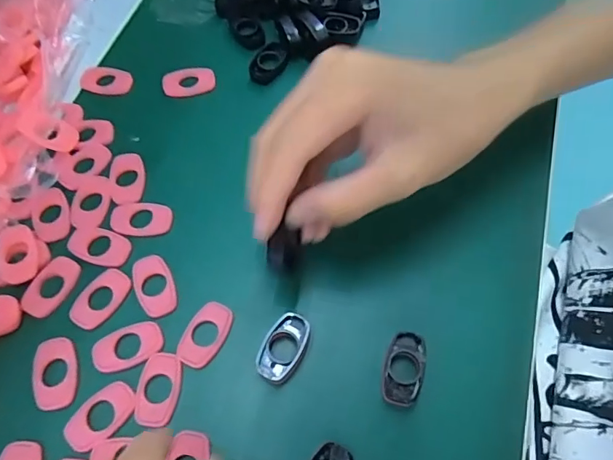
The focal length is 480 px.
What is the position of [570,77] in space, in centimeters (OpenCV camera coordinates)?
(13.7, -7.9, 25.2)

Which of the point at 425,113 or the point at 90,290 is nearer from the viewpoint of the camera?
the point at 425,113

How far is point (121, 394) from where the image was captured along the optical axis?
0.729ft

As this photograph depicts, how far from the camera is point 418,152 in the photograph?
19.9 cm

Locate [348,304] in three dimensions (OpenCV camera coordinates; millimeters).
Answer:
(24, 43, 278)

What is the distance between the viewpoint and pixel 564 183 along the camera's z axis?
51.5cm

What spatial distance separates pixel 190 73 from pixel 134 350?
0.179m

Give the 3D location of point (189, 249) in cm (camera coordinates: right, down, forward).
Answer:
(-6.3, 1.0, 26.1)

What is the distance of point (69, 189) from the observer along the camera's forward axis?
0.274 m

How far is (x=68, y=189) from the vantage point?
274 millimetres

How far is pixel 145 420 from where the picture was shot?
8.53 inches

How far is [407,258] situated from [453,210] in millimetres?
38

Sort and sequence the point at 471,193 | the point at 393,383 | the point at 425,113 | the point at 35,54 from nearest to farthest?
the point at 425,113 → the point at 393,383 → the point at 471,193 → the point at 35,54

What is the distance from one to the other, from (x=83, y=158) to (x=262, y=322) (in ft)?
0.471

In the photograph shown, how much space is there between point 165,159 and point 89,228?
0.058 m

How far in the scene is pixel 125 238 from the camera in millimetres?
259

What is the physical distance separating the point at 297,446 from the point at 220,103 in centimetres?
20.6

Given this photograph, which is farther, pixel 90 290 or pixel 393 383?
pixel 90 290

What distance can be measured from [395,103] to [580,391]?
0.254 meters

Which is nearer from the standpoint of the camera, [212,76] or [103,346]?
[103,346]

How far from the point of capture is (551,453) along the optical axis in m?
0.322

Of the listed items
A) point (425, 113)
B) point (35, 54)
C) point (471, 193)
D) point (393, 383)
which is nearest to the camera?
point (425, 113)

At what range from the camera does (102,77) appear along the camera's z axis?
1.020 ft
